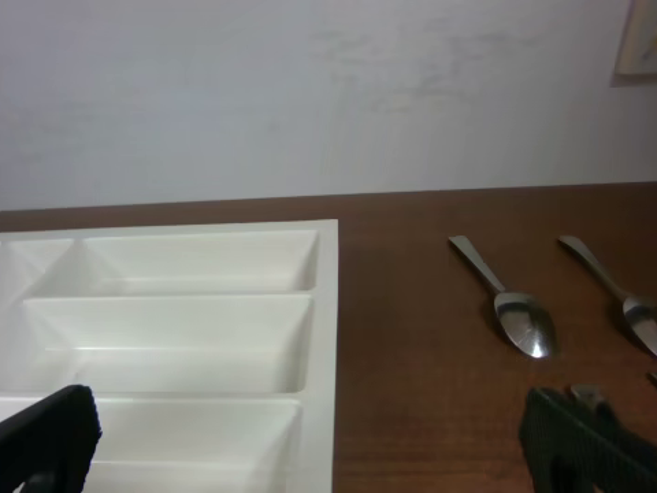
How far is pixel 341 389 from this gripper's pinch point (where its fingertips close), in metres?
0.235

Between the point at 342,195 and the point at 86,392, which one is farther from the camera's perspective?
the point at 342,195

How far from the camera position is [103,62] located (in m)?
0.546

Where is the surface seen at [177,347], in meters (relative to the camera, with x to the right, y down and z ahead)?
(-0.126, 0.084, 0.363)

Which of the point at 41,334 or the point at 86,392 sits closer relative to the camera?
the point at 86,392

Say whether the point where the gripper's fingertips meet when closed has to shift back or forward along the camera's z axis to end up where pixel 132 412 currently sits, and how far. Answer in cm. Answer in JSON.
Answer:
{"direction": "forward", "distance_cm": 16.2}

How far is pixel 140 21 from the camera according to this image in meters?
0.525

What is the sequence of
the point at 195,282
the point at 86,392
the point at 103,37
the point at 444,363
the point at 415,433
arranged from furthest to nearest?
1. the point at 103,37
2. the point at 195,282
3. the point at 444,363
4. the point at 415,433
5. the point at 86,392

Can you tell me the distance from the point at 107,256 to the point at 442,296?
0.333m

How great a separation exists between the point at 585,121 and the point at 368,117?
27.6 cm

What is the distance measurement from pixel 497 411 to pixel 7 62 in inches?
26.56

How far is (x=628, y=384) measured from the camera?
0.315m

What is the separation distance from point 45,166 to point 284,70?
369mm

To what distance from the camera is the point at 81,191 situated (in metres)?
0.628

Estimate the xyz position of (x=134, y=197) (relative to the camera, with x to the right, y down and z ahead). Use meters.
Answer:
(-0.283, -0.071, 0.634)

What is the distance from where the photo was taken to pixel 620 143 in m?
0.595

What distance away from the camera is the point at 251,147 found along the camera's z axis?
1.966 ft

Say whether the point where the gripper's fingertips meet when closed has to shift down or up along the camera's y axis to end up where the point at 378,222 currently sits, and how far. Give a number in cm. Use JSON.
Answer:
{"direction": "up", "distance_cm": 6.4}

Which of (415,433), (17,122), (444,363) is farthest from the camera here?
(17,122)

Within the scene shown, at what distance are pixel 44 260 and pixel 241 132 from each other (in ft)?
0.937

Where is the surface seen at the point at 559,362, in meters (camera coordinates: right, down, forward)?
(0.170, 0.085, 0.335)

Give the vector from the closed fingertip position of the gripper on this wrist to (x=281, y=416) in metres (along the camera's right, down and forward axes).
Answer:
(-0.022, 0.063, 0.158)

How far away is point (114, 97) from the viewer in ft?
1.860

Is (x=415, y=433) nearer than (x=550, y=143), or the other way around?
(x=415, y=433)

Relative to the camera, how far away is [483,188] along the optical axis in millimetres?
621

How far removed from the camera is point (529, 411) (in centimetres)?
9.5

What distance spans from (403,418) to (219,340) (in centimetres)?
15.7
